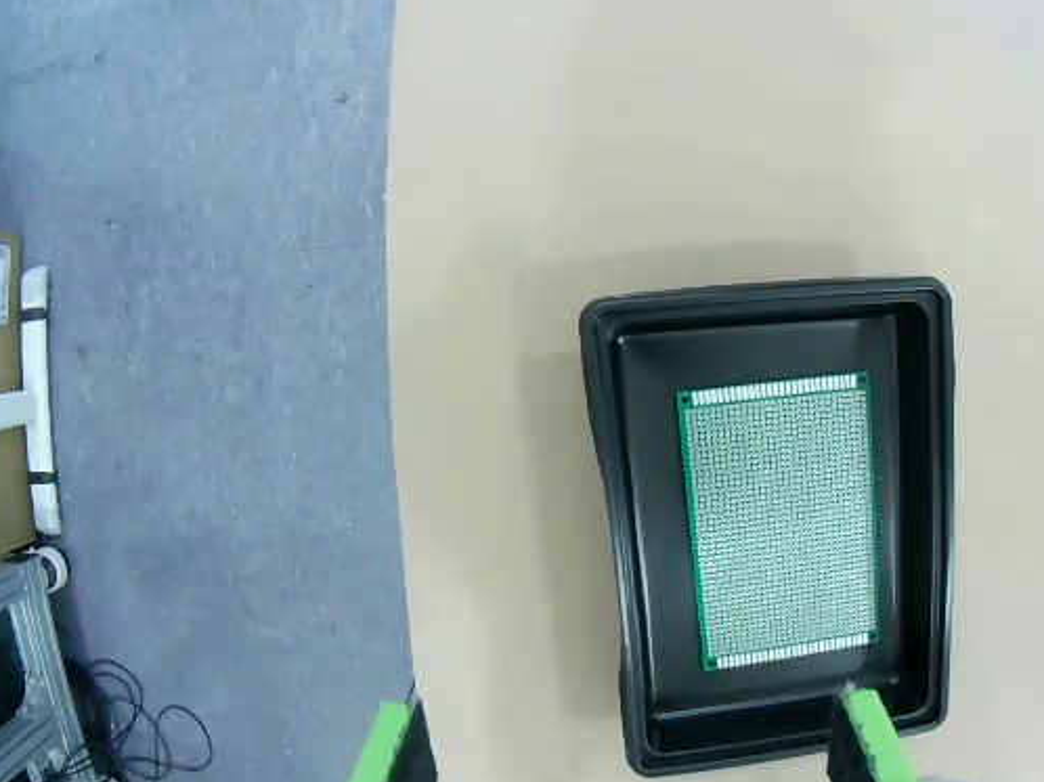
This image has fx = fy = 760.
Query: Work out how far the thin rectangular BCB at <778, 516> is from the camera's viewpoint. Use centimetres.
Result: around 30.5 centimeters
Query: Quick check: width of the thin rectangular BCB at <778, 516> in centimetres?
Result: around 8.0 centimeters
